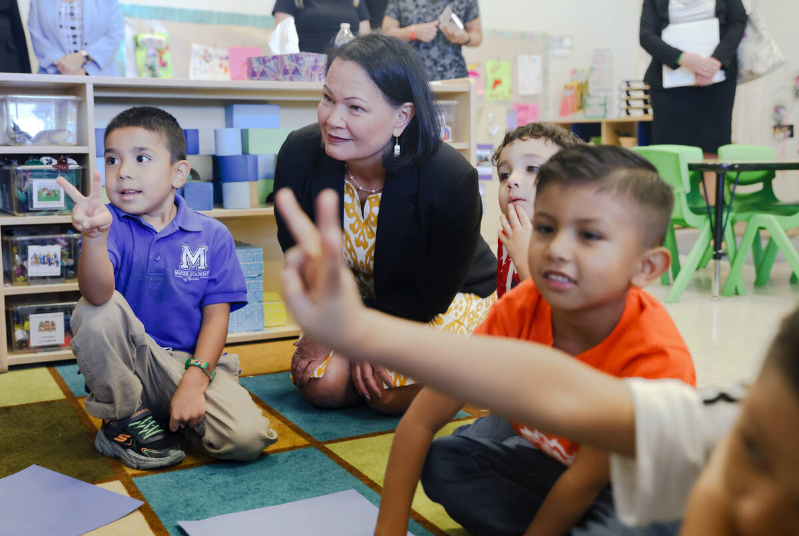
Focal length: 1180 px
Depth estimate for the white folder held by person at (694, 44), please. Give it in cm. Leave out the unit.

440.3

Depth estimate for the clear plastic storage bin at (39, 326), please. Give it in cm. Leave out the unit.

315.6

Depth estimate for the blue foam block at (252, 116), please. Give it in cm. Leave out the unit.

353.4

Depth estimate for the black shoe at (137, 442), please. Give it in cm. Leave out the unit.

249.3

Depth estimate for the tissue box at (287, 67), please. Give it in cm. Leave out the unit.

343.3

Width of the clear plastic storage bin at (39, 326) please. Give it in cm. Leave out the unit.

16.5

